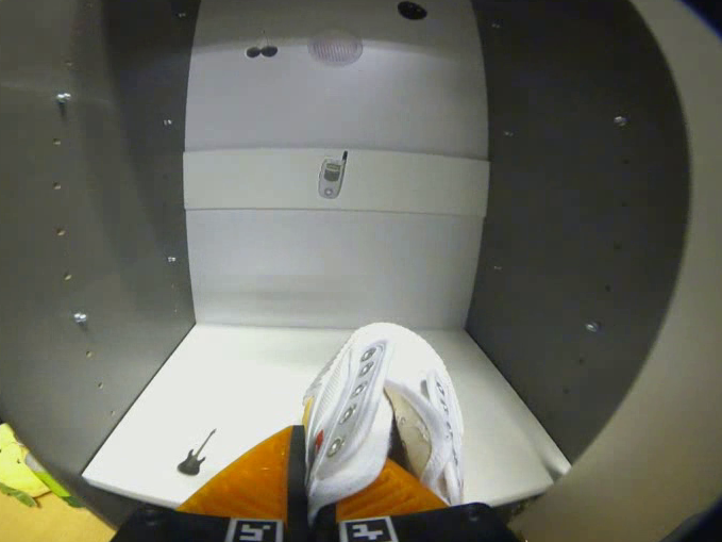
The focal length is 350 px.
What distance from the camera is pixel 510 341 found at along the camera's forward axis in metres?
0.312

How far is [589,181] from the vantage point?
0.202 metres

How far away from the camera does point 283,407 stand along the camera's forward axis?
0.838 ft

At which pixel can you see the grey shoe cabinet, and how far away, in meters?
[52, 234], 0.141 meters

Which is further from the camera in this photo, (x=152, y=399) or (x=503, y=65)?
(x=503, y=65)

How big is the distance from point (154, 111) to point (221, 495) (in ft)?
1.092

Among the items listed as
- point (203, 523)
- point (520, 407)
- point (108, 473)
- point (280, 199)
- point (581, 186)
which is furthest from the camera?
point (280, 199)

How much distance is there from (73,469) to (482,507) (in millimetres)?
238

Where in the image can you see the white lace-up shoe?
(371, 406)

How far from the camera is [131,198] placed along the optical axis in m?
0.234

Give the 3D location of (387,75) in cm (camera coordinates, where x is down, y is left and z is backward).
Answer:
(-24.7, -3.7, -32.8)

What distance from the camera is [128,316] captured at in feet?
0.772

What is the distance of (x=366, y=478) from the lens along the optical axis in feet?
0.303

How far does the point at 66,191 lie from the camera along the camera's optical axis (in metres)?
0.150

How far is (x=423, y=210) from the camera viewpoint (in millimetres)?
376

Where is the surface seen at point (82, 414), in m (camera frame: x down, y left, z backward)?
(0.110, 0.181, -0.157)

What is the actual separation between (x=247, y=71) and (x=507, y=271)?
367mm

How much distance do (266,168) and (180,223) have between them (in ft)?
0.381

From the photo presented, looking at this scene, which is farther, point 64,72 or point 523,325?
point 523,325
